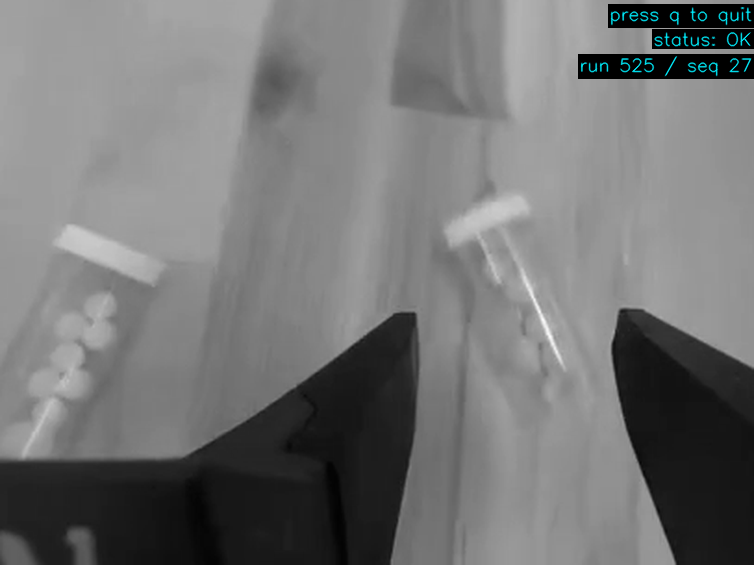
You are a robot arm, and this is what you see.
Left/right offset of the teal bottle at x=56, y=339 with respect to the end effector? For the teal bottle at x=56, y=339: 115 mm to the left.
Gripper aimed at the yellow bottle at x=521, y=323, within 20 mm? No
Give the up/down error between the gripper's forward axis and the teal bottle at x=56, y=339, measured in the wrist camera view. Jog 25 mm down.
